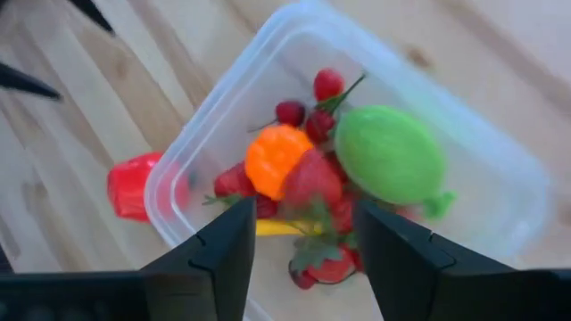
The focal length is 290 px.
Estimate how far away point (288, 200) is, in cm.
19.8
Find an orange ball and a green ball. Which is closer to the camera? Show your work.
Orange ball: pixel (271, 156), depth ≈ 19.6 cm
Green ball: pixel (387, 152), depth ≈ 16.5 cm
Comparison: 16.5 < 19.6
Closer to the camera: green ball
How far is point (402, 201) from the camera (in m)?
0.18
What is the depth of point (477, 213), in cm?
19.6
